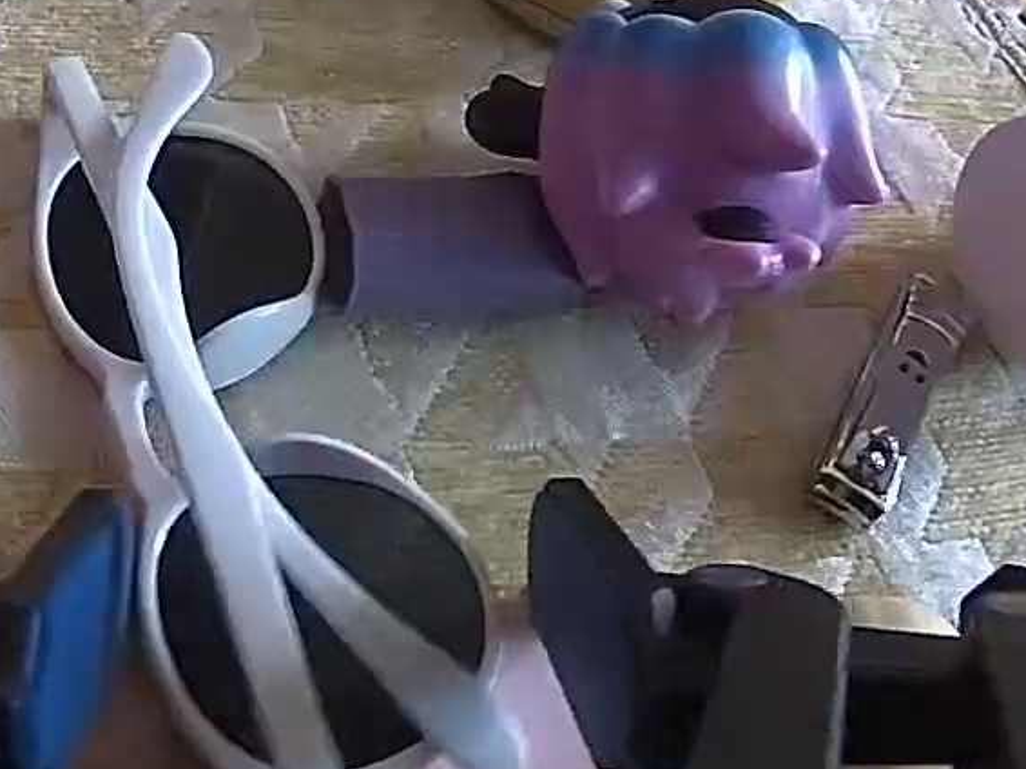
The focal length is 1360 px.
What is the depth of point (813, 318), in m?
0.21
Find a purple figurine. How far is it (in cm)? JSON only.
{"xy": [702, 155], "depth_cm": 17.8}
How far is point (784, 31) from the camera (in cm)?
18.1
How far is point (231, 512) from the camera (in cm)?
14.8
